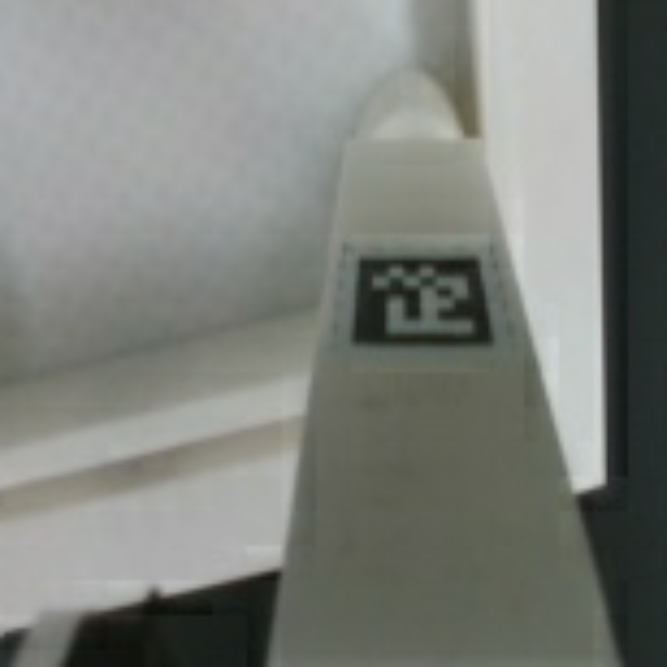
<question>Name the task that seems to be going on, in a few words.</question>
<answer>handling a furniture-like part</answer>
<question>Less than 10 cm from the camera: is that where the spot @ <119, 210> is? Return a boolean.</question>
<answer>false</answer>
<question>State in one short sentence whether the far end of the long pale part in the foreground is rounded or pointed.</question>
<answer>Its far end is rounded.</answer>
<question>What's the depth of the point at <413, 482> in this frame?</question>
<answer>7.6 cm</answer>
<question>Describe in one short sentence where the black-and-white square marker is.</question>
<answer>The marker is on the flat face of the long pale part.</answer>
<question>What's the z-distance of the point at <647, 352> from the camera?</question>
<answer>20.3 cm</answer>
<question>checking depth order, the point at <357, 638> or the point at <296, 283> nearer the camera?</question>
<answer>the point at <357, 638></answer>
